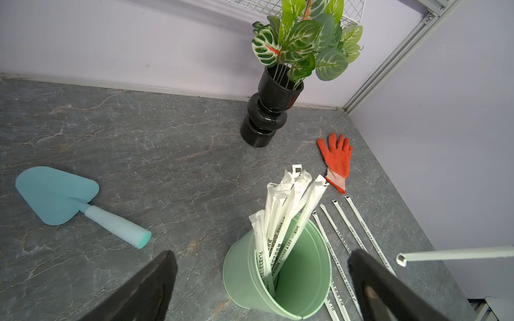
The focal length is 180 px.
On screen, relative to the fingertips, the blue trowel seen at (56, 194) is higher.
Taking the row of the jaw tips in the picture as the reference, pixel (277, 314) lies below it.
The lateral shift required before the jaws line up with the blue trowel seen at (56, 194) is 31.1 cm left.
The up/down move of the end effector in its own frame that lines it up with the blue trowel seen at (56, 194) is 8.3 cm down.
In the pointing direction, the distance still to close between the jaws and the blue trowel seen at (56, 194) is 16.1 cm.
